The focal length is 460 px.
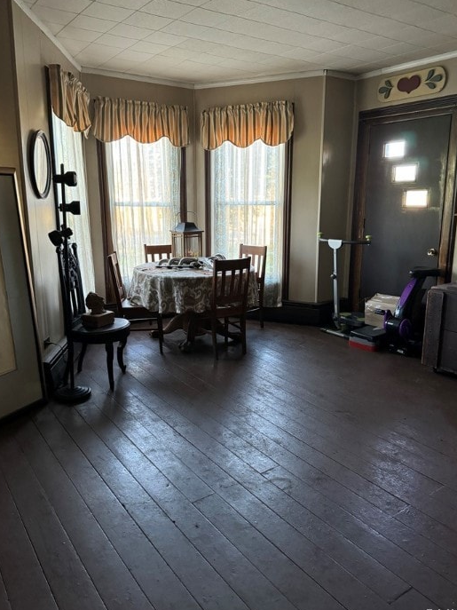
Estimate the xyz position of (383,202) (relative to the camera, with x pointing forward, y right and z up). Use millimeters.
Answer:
(4838, 1633, 1074)

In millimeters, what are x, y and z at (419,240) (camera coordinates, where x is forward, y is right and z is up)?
(4584, 1898, 646)

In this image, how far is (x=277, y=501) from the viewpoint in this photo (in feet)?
7.34

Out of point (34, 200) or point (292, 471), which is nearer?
point (292, 471)

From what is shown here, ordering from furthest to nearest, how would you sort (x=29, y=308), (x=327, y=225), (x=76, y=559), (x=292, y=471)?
(x=327, y=225), (x=29, y=308), (x=292, y=471), (x=76, y=559)

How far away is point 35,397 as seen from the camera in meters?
3.14

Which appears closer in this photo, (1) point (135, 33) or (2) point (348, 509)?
(2) point (348, 509)

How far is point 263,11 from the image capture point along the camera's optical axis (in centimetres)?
319

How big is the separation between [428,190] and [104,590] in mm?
4224

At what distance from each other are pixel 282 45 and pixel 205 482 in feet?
11.7

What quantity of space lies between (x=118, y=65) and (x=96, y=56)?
34 cm

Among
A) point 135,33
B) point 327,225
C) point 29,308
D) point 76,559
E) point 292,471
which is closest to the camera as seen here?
point 76,559

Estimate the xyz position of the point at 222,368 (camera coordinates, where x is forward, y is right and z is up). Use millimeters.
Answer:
(3930, -52, -540)

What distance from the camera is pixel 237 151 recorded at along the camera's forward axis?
208 inches

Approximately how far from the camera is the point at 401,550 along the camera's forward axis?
76.1 inches

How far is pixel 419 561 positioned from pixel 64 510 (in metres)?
1.55

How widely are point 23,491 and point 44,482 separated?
11cm

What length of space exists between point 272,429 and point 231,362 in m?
1.22

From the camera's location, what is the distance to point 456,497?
2.27 metres

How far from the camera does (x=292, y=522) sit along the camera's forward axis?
210cm

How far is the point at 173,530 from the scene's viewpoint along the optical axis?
2.04 meters

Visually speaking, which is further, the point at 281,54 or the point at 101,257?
the point at 101,257

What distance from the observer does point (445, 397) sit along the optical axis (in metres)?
3.40
